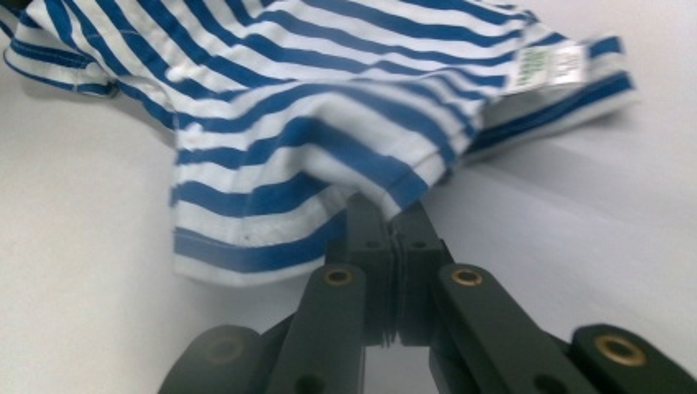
### Verify: the spot at (331, 286) has smaller depth from the camera than the sewn tag at (546, 68).
Yep.

### What is the distance between the camera and the spot at (503, 227) in inches?
~5.7 inches.

### At what distance from the camera does the spot at (623, 143) appear in inches?
~6.2 inches.

### Is the spot at (198, 186) further away from the camera than the spot at (150, 25)?
Nope.

